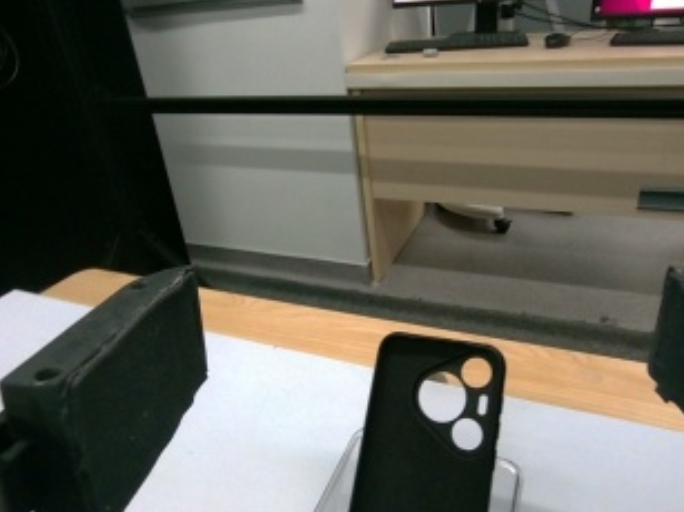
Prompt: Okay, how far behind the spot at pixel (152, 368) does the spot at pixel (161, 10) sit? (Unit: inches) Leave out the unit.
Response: 56.2

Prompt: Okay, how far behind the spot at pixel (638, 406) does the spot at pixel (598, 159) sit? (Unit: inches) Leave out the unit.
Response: 32.7

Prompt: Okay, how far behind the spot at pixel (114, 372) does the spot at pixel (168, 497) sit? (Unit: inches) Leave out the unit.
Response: 11.3

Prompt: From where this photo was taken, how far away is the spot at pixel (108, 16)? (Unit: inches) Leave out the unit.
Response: 52.2

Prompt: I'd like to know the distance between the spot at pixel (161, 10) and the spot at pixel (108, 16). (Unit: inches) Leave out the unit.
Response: 9.0

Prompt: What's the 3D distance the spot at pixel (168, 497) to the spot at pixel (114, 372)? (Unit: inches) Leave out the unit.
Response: 13.4

